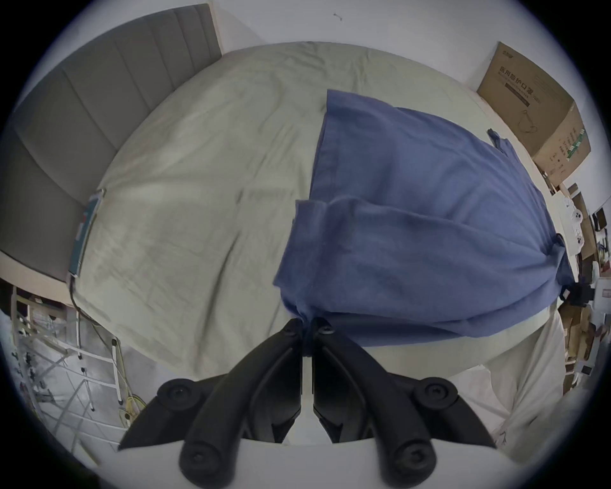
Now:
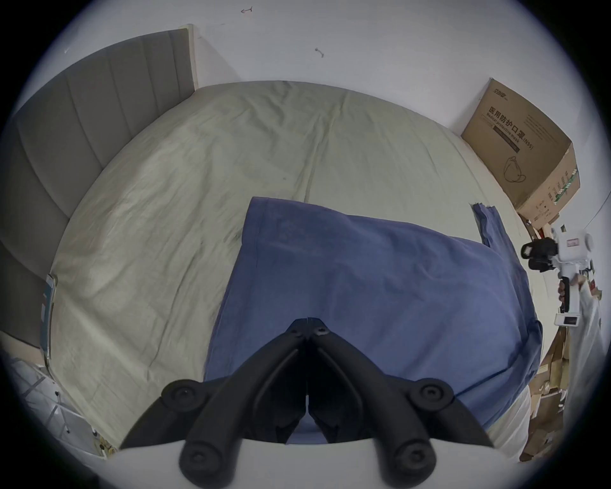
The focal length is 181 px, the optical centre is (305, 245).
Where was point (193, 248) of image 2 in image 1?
[283, 116]
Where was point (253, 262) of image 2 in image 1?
[335, 121]
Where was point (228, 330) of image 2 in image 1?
[325, 153]
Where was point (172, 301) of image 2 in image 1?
[270, 143]
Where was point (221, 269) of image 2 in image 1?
[311, 124]
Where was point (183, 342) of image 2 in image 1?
[283, 164]
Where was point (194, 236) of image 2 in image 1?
[282, 112]
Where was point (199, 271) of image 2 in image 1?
[292, 126]
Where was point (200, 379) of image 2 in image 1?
[302, 189]
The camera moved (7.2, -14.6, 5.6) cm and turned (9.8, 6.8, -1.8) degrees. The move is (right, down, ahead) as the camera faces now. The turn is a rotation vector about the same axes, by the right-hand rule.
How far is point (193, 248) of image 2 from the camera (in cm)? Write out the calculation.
Same point in image 1: (283, 116)
Lens distortion: too large to triangulate
Depth by eye ≈ 17.8 cm
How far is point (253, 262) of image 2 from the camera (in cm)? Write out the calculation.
Same point in image 1: (335, 121)
Lens distortion: too large to triangulate
Depth by eye ≈ 17.9 cm
